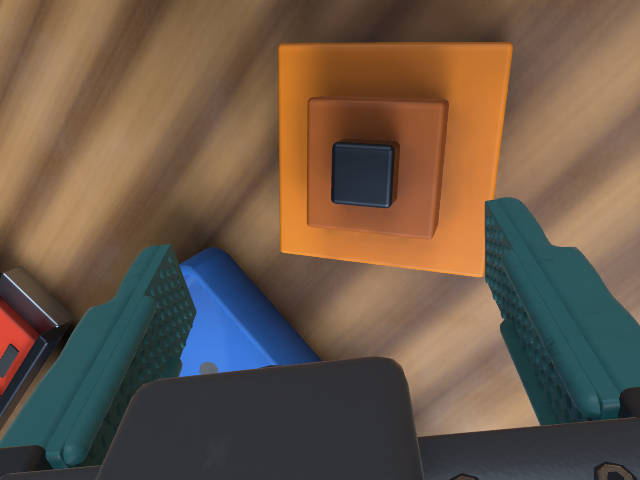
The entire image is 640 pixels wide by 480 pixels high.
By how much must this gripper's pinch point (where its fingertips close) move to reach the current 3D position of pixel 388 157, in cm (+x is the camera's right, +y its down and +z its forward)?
(2.0, -3.4, 0.9)

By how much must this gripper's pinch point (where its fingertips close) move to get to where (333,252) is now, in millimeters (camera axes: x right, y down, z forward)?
(3, -1, 63)

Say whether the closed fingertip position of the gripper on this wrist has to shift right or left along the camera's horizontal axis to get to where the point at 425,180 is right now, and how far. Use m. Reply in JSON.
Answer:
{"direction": "right", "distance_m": 0.035}

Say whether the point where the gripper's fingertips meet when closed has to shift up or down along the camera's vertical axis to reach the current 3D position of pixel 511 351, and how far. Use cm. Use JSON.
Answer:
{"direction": "down", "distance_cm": 2.2}

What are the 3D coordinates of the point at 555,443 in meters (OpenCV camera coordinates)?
(0.031, 0.027, 0.066)

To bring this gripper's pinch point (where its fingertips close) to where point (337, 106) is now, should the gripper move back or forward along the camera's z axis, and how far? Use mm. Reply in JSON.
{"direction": "forward", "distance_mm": 23}

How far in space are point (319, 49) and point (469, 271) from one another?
107 mm

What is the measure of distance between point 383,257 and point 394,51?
82mm

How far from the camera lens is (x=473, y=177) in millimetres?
193

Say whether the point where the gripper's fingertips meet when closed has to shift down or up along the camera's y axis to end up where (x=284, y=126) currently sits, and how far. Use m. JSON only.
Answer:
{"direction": "up", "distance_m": 0.054}

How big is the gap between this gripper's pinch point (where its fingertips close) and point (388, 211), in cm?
4.0

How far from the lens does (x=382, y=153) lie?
16.7 cm

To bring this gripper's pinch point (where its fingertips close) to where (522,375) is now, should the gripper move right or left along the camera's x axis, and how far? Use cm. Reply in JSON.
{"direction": "right", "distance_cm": 4.5}

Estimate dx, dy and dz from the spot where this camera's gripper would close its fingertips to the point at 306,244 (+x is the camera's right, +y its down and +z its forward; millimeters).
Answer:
(-9, -4, 66)

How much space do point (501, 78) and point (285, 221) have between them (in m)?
0.10

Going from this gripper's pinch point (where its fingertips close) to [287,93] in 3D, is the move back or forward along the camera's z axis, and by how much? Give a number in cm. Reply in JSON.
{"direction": "forward", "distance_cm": 4.8}

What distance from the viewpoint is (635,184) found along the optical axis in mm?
203

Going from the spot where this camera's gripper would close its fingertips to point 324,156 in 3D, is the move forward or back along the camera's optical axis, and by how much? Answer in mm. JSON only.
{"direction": "forward", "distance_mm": 30}

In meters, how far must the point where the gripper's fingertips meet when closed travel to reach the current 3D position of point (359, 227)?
0.04

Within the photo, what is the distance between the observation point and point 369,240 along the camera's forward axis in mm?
214
